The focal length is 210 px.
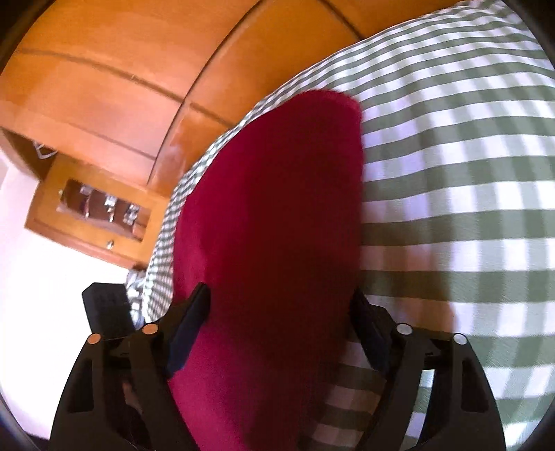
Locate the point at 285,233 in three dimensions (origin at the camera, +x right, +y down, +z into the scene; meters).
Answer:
(0.006, 0.001, 0.141)

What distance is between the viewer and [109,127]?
0.521 meters

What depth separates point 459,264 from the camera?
71mm

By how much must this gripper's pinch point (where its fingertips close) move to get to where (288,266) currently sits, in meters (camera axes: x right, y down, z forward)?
(0.006, -0.014, 0.003)

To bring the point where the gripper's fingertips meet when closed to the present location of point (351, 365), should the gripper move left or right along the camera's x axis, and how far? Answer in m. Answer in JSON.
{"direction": "right", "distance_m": 0.040}

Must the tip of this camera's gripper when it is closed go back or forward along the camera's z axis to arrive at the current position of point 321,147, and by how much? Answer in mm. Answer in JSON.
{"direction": "forward", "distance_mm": 22}

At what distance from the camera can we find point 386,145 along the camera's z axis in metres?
0.123

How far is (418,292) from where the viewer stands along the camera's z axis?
0.276 ft

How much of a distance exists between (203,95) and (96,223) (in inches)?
93.63

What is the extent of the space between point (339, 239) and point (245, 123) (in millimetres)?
326

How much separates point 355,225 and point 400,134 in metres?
0.071

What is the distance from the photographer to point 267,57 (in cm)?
31.3

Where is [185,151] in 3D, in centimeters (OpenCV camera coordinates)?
(-32.3, -28.1, 66.9)

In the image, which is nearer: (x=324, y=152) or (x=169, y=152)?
(x=324, y=152)

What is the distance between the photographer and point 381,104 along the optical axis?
0.434ft

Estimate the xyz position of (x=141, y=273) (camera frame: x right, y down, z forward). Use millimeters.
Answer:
(-1461, 460, 1939)

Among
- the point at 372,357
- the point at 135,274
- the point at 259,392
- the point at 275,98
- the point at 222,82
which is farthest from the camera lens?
the point at 135,274

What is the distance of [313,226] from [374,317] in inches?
2.69

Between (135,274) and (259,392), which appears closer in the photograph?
(259,392)

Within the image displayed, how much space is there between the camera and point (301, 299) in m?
0.122

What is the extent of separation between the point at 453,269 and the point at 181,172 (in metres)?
0.924

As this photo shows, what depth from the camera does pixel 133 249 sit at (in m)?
2.050

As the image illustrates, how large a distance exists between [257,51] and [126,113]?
463 millimetres

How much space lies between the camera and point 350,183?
0.133 meters

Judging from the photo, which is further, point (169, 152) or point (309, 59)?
point (169, 152)

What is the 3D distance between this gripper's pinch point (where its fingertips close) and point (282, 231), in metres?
0.039

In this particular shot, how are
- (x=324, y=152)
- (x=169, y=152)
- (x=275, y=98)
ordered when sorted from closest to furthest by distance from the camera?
1. (x=324, y=152)
2. (x=275, y=98)
3. (x=169, y=152)
